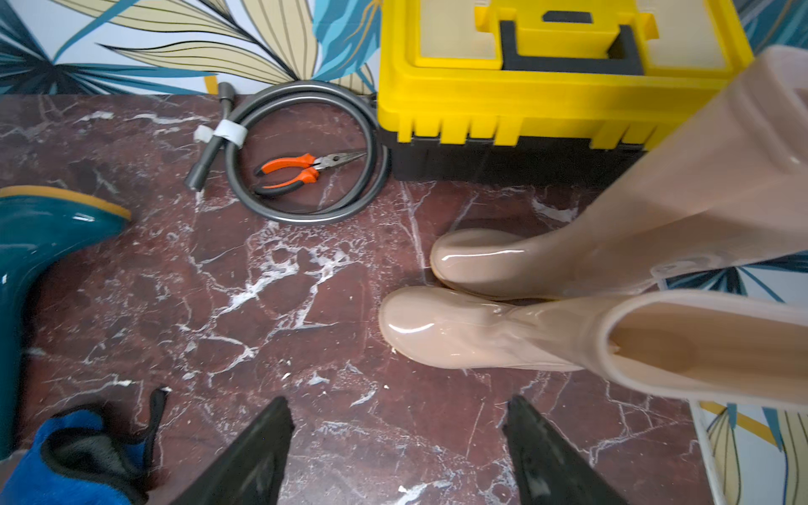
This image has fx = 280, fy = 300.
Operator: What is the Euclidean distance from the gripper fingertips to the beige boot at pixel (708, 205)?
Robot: 219 millimeters.
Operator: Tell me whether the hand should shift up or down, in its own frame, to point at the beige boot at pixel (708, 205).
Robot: Up.
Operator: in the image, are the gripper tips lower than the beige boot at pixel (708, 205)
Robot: Yes.
